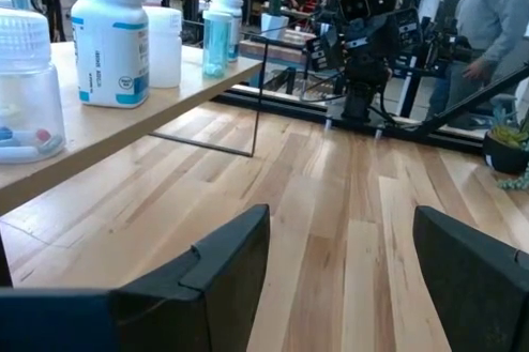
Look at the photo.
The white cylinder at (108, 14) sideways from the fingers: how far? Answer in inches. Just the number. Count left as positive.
5.3
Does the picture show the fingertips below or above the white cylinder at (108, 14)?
below
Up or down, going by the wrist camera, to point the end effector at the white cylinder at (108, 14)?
up
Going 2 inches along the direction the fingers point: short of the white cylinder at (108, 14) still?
yes
